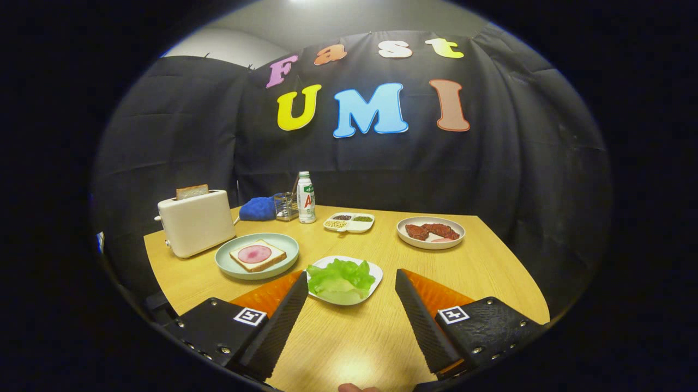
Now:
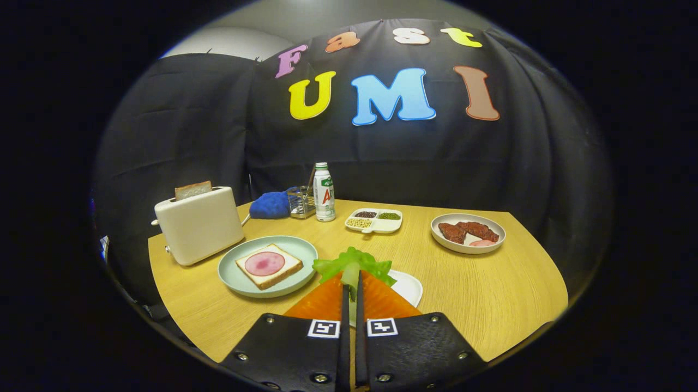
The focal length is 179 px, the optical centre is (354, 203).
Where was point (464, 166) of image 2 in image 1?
[434, 174]
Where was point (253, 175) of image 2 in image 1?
[241, 182]
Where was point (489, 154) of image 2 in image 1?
[458, 163]
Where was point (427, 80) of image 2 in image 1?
[404, 95]
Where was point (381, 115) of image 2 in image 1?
[360, 128]
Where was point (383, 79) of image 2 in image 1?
[363, 93]
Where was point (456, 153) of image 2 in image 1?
[426, 162]
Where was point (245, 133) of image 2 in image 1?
[234, 140]
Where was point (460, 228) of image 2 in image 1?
[424, 229]
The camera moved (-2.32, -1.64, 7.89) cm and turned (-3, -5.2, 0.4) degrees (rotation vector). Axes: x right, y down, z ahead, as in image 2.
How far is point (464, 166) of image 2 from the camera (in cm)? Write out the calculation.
Match in image 1: (434, 174)
Lens distortion: too large to triangulate
Depth by eye ≈ 57.3 cm
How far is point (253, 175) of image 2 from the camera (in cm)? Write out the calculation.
Match in image 1: (241, 182)
Lens distortion: too large to triangulate
Depth by eye ≈ 106.8 cm
